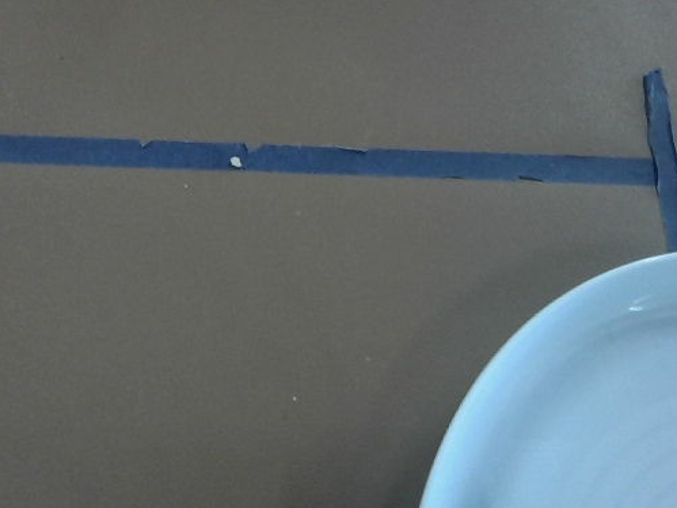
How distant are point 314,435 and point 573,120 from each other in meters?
0.13

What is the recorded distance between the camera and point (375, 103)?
0.21 meters

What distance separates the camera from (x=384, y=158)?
20.3 cm

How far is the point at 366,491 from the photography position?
16.8cm

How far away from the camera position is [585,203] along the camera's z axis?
0.658 ft

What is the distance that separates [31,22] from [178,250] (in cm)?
10.0

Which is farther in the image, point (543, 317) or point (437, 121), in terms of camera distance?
point (437, 121)

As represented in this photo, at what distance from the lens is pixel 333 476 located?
6.67 inches

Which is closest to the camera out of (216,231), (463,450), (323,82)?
(463,450)

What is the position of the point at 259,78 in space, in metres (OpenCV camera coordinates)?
(-0.026, -0.059, 0.212)

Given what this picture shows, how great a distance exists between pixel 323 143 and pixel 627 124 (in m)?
0.10

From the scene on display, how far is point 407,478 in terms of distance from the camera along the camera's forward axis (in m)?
0.17

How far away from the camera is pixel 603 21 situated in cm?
22.7

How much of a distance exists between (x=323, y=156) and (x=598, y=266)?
0.304 feet

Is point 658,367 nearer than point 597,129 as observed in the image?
Yes

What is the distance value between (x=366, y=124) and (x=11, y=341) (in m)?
0.12

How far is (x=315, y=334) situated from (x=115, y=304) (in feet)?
0.19

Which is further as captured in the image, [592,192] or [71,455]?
[592,192]

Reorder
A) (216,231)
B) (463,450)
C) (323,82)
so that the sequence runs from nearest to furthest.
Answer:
(463,450) → (216,231) → (323,82)

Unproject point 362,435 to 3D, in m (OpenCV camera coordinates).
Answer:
(0.007, 0.049, 0.173)

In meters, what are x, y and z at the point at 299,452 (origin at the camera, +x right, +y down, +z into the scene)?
(-0.011, 0.053, 0.171)

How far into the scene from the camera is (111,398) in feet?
0.57

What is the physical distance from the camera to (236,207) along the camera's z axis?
0.20m
